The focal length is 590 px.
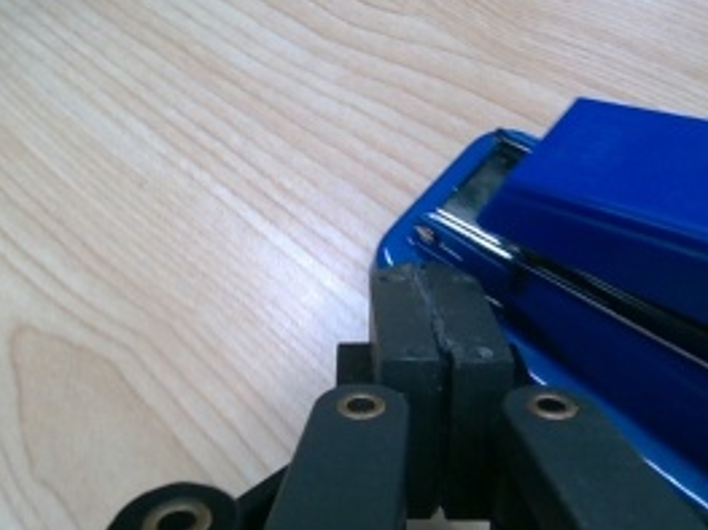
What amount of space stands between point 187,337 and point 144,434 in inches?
0.81

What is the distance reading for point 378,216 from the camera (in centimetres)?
13.2

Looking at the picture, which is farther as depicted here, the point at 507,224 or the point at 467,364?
the point at 507,224

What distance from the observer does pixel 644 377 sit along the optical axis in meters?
0.09

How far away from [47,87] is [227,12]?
5.6 cm

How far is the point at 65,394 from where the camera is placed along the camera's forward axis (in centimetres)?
11.6

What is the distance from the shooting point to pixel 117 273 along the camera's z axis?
131 mm

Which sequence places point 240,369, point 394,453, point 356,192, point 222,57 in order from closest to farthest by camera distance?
point 394,453
point 240,369
point 356,192
point 222,57

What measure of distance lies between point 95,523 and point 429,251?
77 mm

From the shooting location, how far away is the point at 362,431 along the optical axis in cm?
6.5

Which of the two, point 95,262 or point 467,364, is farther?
point 95,262

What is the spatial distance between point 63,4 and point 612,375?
196 millimetres

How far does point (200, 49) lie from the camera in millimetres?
172

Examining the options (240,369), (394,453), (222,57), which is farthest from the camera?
(222,57)

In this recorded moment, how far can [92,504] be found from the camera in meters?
0.10

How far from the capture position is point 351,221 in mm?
132

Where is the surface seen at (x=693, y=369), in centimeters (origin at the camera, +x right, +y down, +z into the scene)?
(5.2, 1.6, 8.7)

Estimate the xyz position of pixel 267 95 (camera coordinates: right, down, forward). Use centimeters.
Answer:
(-2.3, -4.5, 15.8)

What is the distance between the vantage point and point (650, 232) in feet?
0.26

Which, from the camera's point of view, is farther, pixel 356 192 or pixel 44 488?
pixel 356 192

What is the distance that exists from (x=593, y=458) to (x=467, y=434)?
0.02 meters

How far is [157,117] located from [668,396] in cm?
13.6

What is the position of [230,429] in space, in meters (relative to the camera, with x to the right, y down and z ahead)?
(-0.023, 0.031, 0.109)
